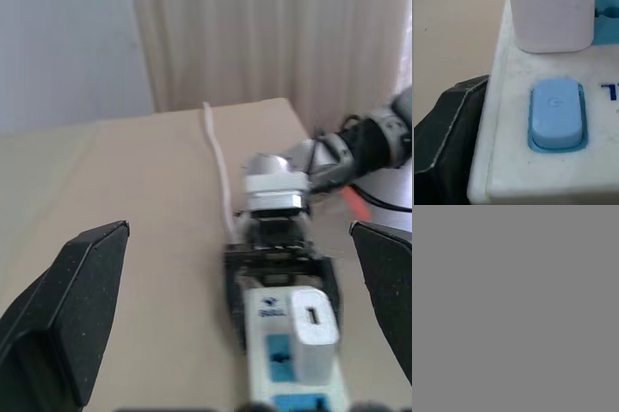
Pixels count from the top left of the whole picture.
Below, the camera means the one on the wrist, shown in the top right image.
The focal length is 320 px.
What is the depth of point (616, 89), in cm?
7.6
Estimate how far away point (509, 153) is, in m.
0.065
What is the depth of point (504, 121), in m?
0.070
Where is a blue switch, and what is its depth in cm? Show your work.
Location: (557, 114)
Edges: (529, 114), (583, 114)
Span in the image = 583 - 529 = 54 px
Physical span ≈ 1.1 cm
Depth = focal length × physical span / span in the image = 320 × 1.1 / 54 = 6.5 cm
